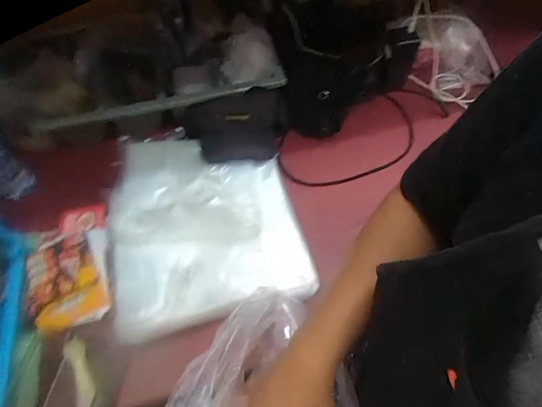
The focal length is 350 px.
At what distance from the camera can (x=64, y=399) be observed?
0.499m

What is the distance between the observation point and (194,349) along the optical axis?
1.733 feet

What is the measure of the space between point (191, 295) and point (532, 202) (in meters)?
0.448

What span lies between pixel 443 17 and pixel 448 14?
25 mm

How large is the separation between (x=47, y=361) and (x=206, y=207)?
31.6 cm

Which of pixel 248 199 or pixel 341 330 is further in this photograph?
pixel 248 199

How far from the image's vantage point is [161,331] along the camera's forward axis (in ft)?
1.662

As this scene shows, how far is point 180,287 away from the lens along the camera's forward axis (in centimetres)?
53.3

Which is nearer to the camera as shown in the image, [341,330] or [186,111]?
[341,330]

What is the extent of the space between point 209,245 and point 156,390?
0.226 metres

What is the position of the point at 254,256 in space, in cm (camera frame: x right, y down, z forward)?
(-2.8, 8.8, 57.0)

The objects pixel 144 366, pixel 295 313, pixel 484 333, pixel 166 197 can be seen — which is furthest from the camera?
pixel 166 197

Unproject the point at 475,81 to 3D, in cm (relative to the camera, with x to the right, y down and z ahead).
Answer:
(46.4, -27.7, 78.4)

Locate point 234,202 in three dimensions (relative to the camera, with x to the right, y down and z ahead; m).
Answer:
(-0.060, -0.001, 0.563)

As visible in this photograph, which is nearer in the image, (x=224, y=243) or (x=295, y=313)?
(x=295, y=313)

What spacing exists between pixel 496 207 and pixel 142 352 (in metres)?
0.499

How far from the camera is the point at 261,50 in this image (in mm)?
715

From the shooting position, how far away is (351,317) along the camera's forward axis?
1.162 ft

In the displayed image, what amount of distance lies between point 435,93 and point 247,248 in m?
0.567

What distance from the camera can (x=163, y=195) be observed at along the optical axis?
600mm

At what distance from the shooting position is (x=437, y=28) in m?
0.706

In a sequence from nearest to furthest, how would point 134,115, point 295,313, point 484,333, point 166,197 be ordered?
point 484,333 → point 295,313 → point 166,197 → point 134,115

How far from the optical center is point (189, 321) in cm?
52.0
